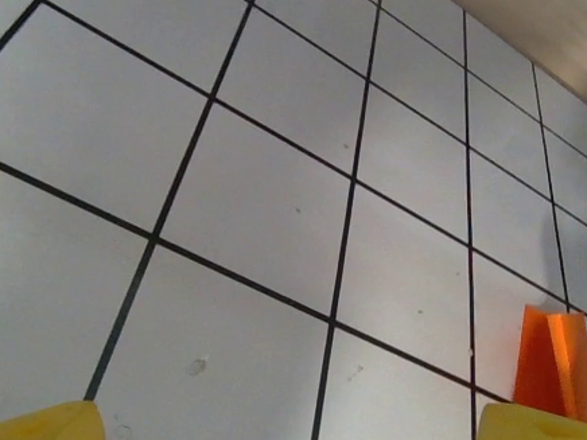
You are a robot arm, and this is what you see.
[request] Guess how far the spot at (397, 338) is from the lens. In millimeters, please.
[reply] 291 mm
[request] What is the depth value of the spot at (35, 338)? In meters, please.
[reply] 0.195 m
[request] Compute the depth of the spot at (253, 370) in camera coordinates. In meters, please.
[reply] 0.236 m
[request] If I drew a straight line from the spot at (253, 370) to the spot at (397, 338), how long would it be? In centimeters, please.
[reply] 9.3 cm
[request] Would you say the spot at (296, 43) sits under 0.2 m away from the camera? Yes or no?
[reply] no
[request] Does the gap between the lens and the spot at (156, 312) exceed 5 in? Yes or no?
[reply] yes
